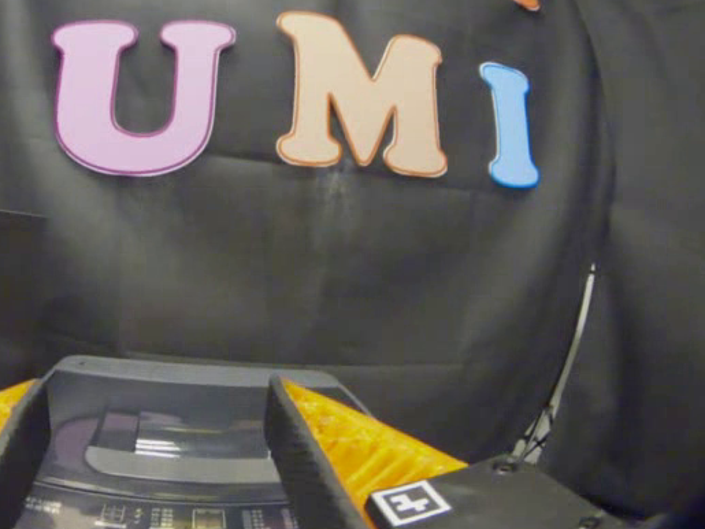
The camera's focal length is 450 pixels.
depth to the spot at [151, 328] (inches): 26
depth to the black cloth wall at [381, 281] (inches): 31
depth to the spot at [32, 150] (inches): 22
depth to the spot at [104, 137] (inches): 23
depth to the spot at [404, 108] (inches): 30
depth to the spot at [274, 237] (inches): 28
